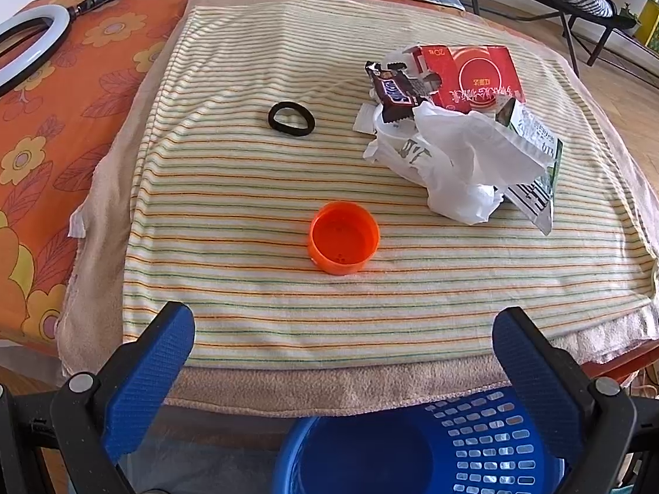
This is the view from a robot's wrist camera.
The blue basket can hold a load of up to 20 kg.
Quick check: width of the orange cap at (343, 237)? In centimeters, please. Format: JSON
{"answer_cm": 4.9}

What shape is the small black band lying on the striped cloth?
It is a rounded loop, like a ring.

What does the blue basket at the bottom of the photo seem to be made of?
It seems to be made of plastic.

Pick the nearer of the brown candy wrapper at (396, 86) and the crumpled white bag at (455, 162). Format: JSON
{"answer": "crumpled white bag"}

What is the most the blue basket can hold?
Up to 20 kg.

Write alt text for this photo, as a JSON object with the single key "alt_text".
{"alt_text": "A gripper over a striped cloth holding an orange cap, a black band and a pile of crumpled wrappers, with a blue basket below."}

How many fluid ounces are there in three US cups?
There are 24 US fluid ounces in three US cups.

